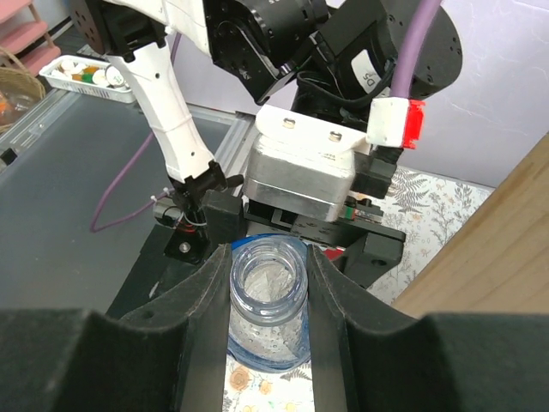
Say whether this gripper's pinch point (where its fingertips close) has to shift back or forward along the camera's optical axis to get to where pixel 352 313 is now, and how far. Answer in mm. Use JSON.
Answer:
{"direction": "back", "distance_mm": 73}

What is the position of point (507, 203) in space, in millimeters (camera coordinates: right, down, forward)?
(143, -4, 205)

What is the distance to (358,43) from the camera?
0.188 m

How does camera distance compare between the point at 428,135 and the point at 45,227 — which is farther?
the point at 428,135

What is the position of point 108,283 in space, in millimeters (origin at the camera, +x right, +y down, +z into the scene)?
(-285, 127, 574)

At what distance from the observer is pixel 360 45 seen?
0.615ft

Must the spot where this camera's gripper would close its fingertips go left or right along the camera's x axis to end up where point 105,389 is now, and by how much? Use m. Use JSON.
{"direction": "left", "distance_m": 0.019}

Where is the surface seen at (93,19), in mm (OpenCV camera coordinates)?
(-190, -198, 347)

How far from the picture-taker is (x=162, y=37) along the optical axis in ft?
1.335

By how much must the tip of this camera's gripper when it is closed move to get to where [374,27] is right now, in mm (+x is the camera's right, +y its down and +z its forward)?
(54, -115, 27)

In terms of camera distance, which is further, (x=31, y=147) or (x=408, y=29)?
(x=31, y=147)

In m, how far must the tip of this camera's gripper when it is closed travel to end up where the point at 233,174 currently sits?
0.593

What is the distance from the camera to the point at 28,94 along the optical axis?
0.964 metres

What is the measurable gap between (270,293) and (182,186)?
42.7 cm

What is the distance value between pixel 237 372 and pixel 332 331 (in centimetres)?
47.7

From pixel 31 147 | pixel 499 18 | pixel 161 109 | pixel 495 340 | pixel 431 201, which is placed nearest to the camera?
pixel 495 340

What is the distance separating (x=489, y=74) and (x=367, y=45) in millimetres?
547

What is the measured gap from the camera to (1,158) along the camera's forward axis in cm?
71.2

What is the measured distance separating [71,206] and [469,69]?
796mm

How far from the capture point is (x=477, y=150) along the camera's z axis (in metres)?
0.716

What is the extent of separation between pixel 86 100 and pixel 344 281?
95.6cm

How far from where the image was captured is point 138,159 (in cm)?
74.4

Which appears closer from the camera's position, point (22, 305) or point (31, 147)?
point (22, 305)

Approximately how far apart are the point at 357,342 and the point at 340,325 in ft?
0.048

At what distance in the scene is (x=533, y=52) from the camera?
54.8 cm

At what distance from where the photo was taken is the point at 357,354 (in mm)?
56

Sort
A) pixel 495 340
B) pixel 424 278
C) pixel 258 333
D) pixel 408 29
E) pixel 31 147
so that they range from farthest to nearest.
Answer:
pixel 31 147 → pixel 424 278 → pixel 408 29 → pixel 258 333 → pixel 495 340
